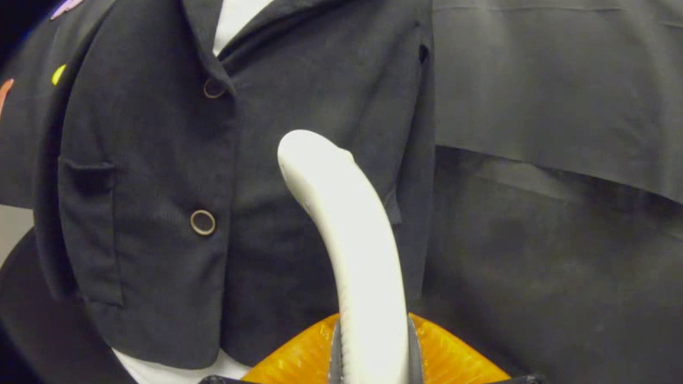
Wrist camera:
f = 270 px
Prompt: depth from camera for the dark jacket at pixel (168, 179)
(Unit: mm)
Response: 181 mm.

Prompt: how far the garment steamer at pixel (359, 281) from the dark jacket at pixel (168, 179)
(Unit: mm)
Response: 168 mm.

Prompt: What's the depth of the point at (210, 68) in this frame? (Unit: mm)
Response: 166 mm.

Prompt: I'd like the distance from the camera to the point at (229, 73). (Unit: mm)
Response: 176 mm.

Prompt: From where this photo was taken, how far away is the garment steamer at pixel (359, 281)? (Unit: mm)
Response: 111 mm.

Prompt: Along the viewing direction, how far away is the point at (363, 236)? (Unit: mm)
Response: 120 mm.

Prompt: Going by depth from the camera, is the point at (517, 249) the nearer one relative to the point at (391, 61)?
Response: No.

Prompt: Hey, which is nearer the camera, the point at (592, 288) or the point at (288, 26)?
Response: The point at (288, 26).

